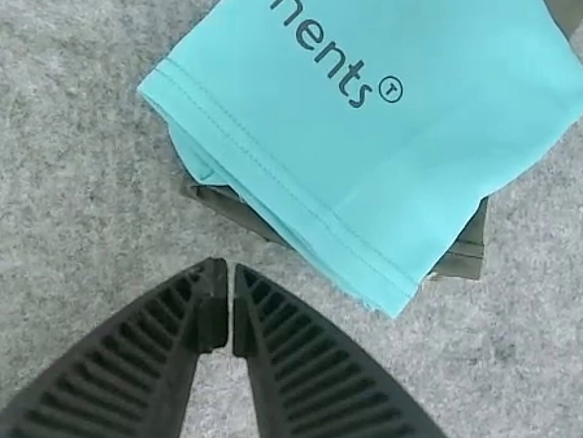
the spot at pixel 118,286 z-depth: 0.276 meters.
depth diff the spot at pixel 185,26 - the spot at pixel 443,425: -0.076 meters.
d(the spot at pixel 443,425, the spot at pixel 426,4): 0.226 meters.
